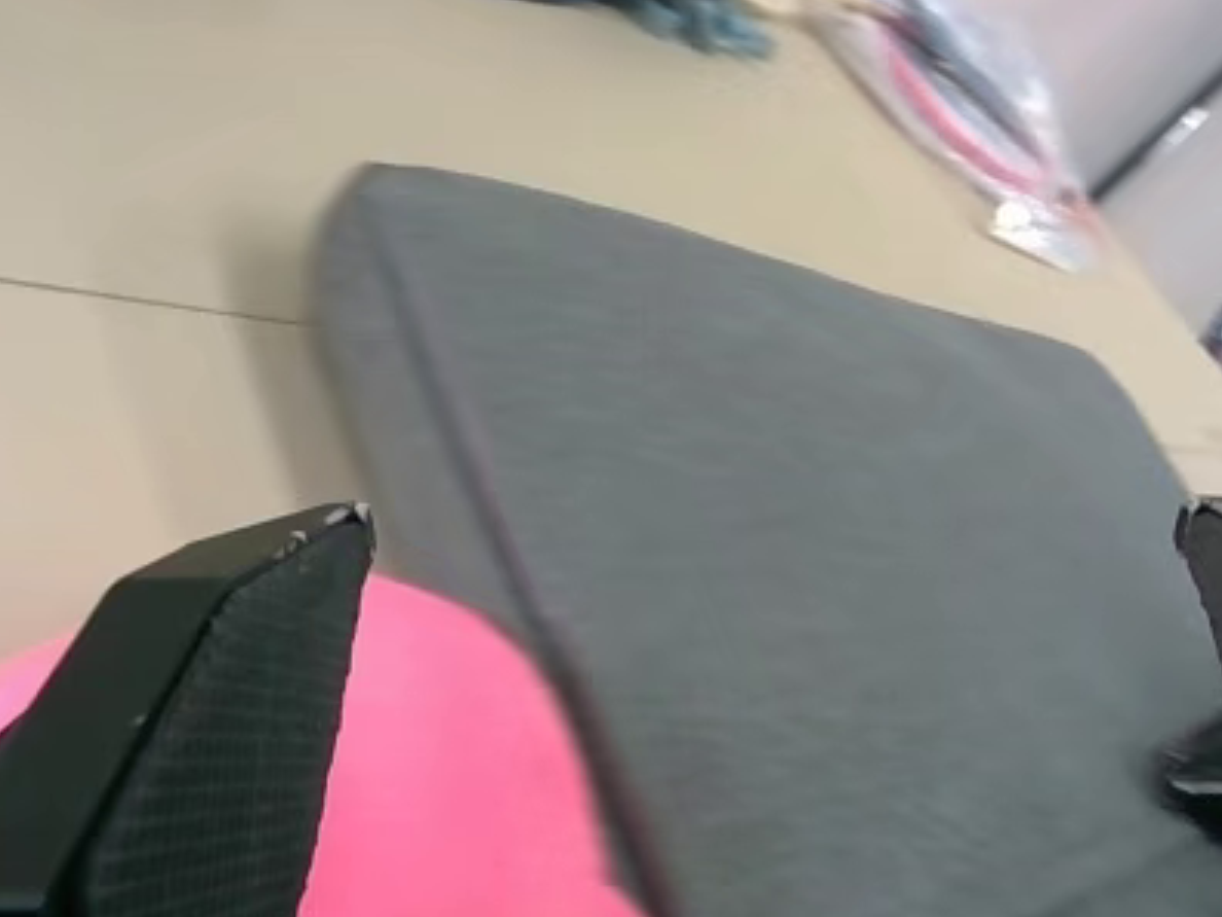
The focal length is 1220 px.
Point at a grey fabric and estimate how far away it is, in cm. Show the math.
Position in the image: (825, 541)
Edge pixels: (585, 204), (1044, 911)
Apparent span = √((1044 - 585)² + (911 - 204)²) = 843 px
Actual span ≈ 19.0 cm
Distance = focal length × actual span / apparent span = 1220 × 19.0 / 843 = 27.5 cm
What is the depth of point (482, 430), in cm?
23.1
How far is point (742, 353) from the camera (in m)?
0.306
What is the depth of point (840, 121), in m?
0.661
